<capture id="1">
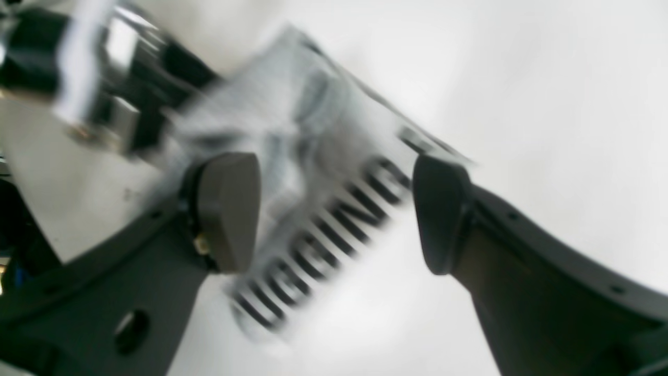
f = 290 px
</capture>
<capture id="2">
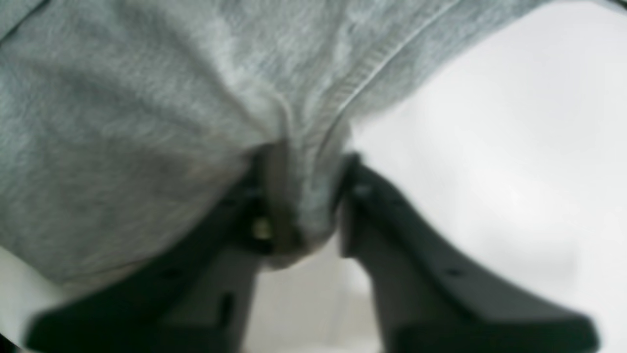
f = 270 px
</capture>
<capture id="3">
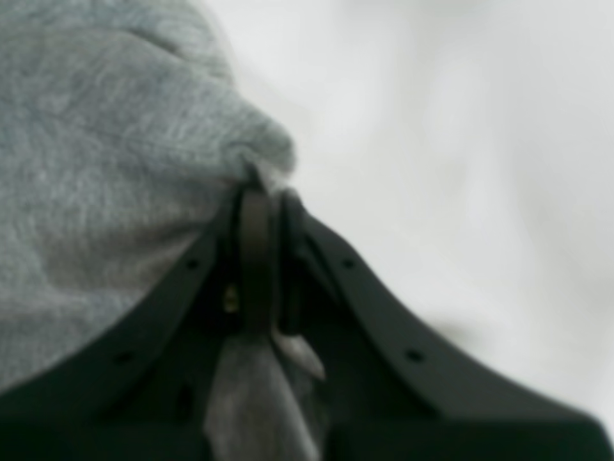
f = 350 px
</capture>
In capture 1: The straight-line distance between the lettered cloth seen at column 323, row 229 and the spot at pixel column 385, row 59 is 0.166m.
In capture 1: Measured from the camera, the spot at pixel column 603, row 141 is 0.214m away.
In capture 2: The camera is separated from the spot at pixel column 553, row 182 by 0.147m.
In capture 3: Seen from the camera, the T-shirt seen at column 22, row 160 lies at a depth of 0.108m.
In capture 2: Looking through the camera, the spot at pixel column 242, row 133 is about 0.114m away.
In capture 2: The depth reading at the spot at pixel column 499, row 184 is 0.149m.
